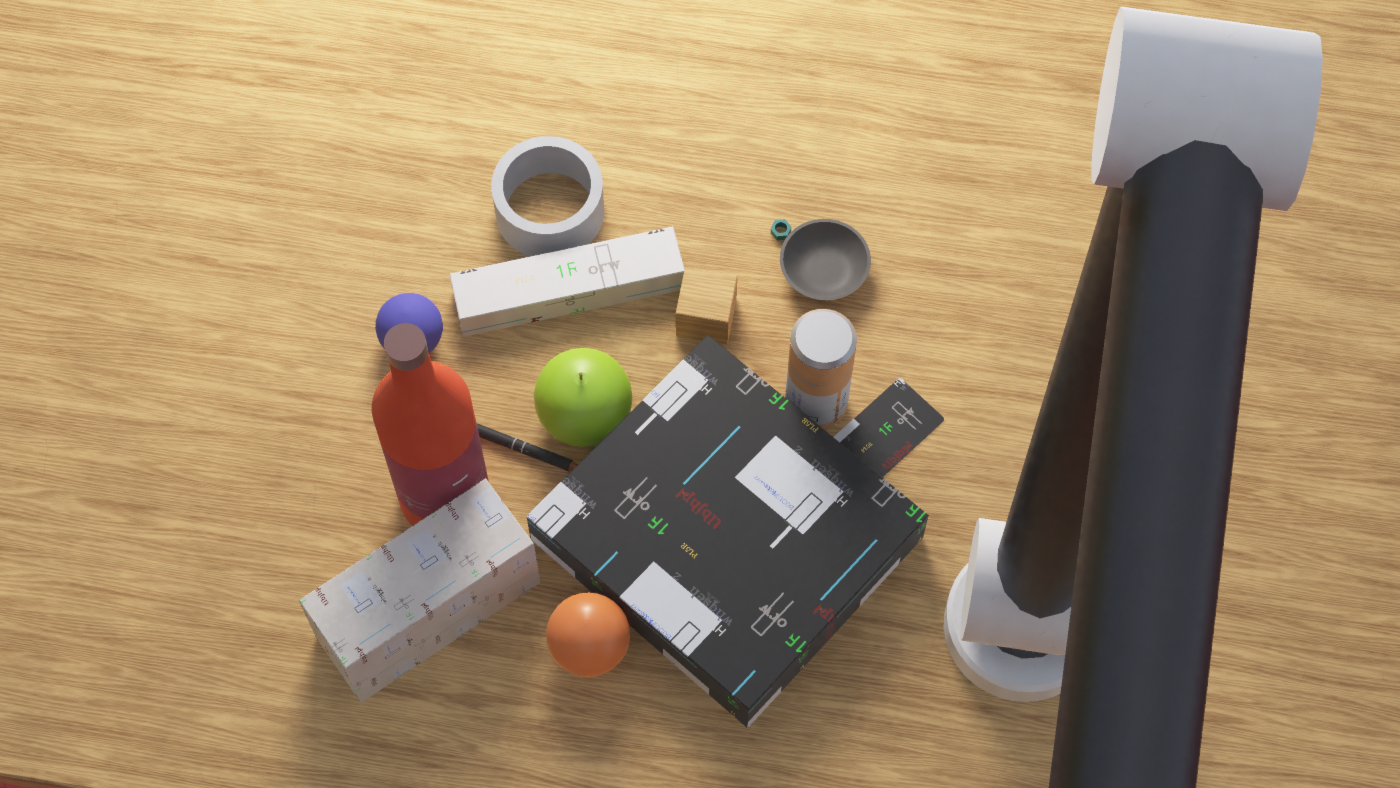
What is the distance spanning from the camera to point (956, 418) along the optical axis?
2.011m

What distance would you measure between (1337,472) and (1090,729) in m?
0.875

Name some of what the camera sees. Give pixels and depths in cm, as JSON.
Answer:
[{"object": "bowl", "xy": [825, 259], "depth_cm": 206.7}]

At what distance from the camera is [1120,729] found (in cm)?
118.4

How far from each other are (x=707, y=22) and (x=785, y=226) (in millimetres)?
222

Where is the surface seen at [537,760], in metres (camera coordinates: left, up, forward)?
(0.129, -0.291, 1.892)

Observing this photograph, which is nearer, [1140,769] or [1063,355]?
[1140,769]

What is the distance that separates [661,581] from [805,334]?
8.95 inches

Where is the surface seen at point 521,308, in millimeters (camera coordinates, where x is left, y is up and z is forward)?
(151, 72, 2017)

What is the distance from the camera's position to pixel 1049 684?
1882 millimetres

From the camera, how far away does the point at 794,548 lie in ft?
6.256

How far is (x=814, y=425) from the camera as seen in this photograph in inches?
76.77

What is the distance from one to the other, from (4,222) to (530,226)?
1.532ft

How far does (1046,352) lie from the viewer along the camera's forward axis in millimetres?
2036

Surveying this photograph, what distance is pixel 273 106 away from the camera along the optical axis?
83.92 inches

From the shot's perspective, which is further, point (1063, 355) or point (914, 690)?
point (914, 690)

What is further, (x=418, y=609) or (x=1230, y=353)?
(x=418, y=609)

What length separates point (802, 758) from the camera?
1.893 meters
